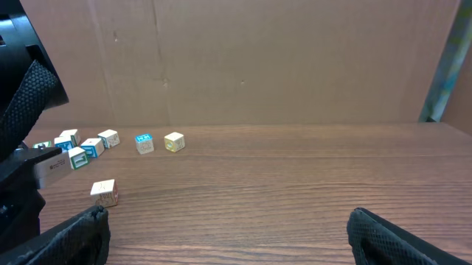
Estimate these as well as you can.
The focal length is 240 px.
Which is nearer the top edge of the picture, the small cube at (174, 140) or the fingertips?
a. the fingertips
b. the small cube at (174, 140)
b
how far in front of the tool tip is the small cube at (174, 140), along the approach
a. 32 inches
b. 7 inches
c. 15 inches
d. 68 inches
c
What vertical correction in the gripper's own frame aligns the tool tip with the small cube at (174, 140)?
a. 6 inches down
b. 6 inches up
a
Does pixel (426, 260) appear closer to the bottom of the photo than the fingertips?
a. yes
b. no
a
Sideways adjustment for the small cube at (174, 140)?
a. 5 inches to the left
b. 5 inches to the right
a
